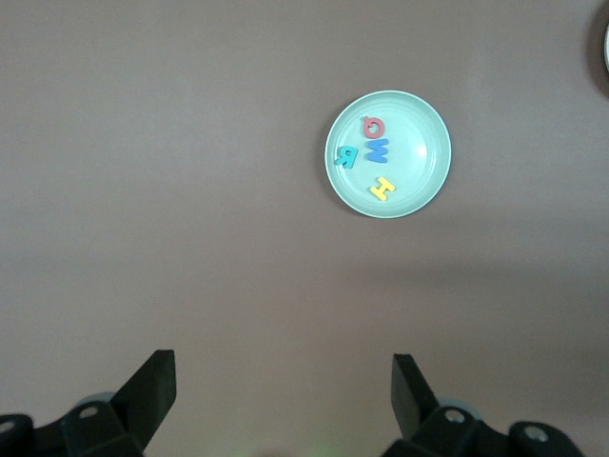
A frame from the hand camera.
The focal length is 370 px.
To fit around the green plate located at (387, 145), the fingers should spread 8 inches.
